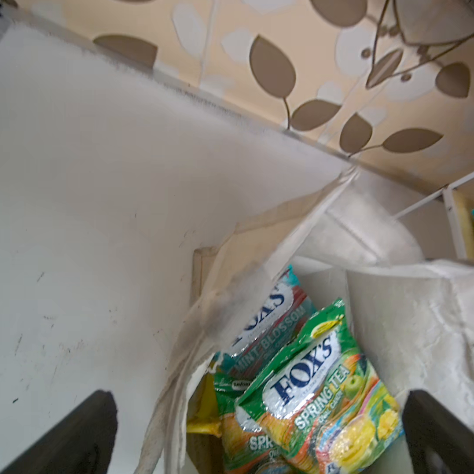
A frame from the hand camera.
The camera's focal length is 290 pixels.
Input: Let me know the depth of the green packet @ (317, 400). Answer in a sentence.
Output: From the lens, the green packet @ (317, 400) is about 26.6 cm away.
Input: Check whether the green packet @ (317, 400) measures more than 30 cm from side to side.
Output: nope
